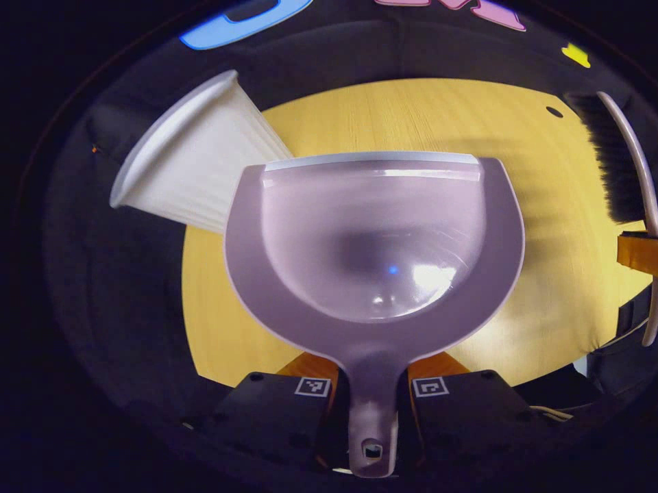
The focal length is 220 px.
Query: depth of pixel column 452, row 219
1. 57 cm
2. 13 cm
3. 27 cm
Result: 2
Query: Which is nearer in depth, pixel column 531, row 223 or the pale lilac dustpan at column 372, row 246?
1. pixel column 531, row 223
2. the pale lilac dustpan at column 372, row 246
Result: 2
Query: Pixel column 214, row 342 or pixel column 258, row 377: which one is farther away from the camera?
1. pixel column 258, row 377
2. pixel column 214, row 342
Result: 2
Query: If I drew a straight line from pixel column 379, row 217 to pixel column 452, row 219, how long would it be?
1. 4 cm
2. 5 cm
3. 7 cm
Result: 2
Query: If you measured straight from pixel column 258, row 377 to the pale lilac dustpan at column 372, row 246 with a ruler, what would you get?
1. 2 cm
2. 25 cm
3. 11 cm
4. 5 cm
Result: 3
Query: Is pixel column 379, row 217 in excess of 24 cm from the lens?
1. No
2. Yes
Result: 1
